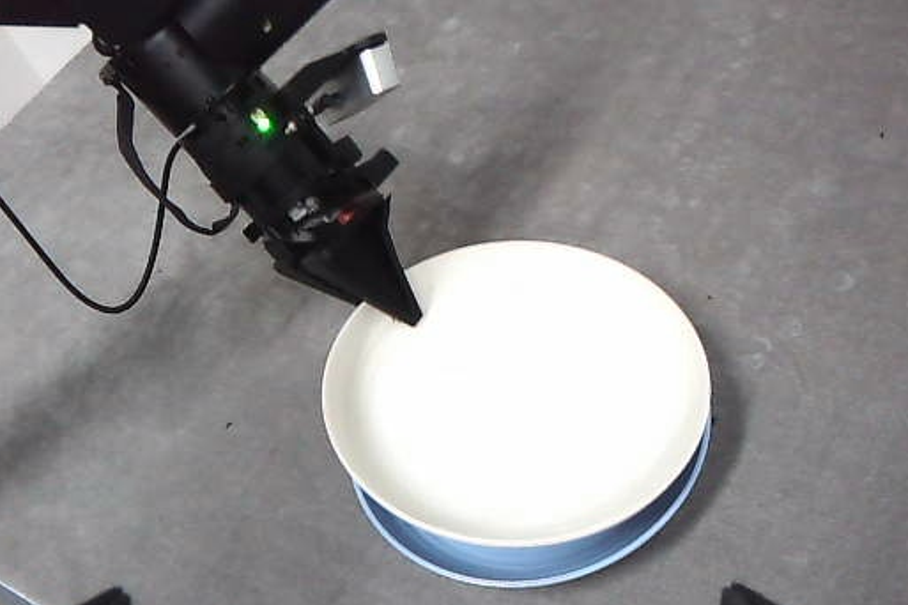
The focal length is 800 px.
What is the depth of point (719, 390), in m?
0.444
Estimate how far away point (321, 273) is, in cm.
43.0
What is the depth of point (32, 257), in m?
0.689
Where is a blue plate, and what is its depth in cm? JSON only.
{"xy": [468, 563], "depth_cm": 40.9}
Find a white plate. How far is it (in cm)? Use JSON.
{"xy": [523, 418], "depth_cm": 44.2}
